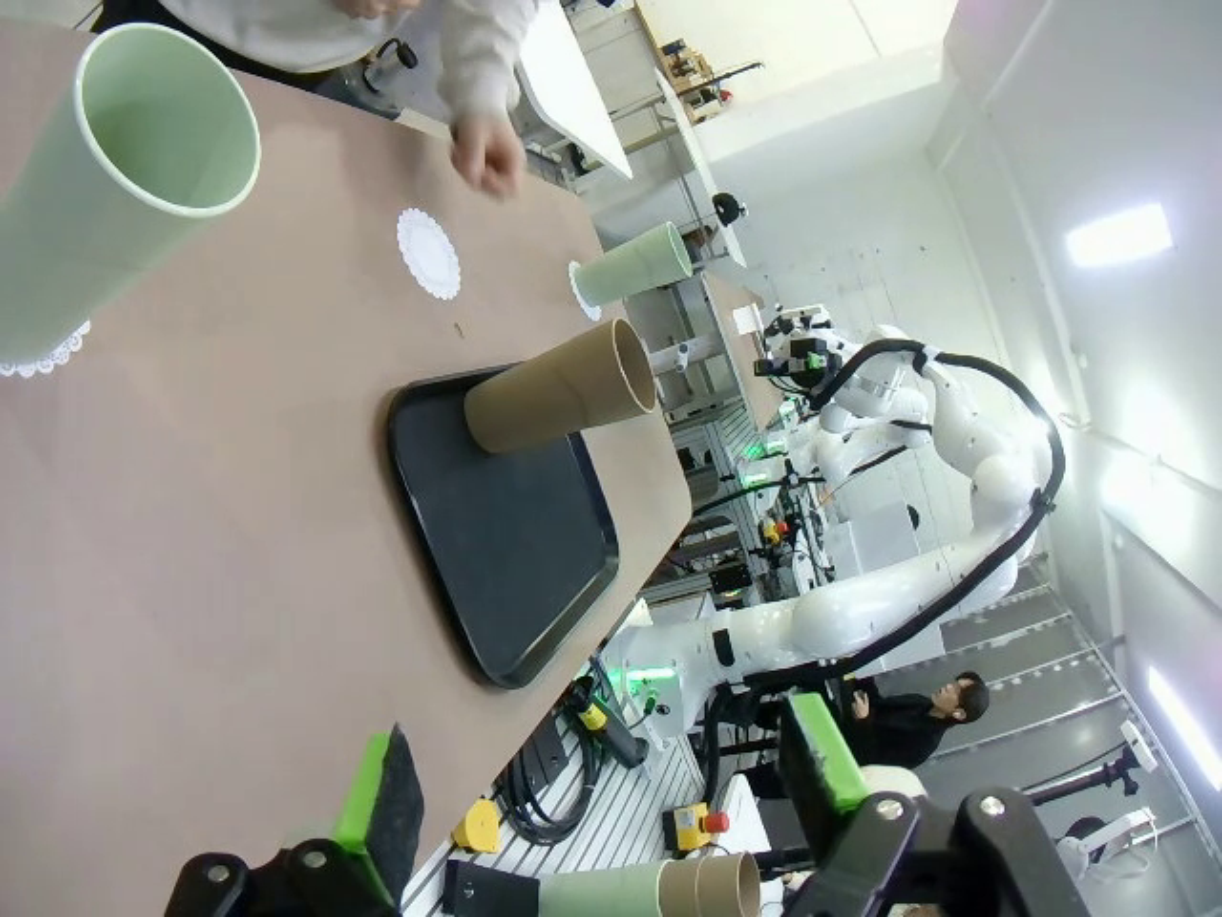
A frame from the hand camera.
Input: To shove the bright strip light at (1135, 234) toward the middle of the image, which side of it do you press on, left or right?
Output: Right
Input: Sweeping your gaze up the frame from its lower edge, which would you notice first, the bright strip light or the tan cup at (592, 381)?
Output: The tan cup
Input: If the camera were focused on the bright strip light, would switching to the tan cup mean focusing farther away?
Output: No
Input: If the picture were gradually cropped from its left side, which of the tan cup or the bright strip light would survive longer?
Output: The bright strip light
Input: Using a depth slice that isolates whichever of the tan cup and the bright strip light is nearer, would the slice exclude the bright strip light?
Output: Yes
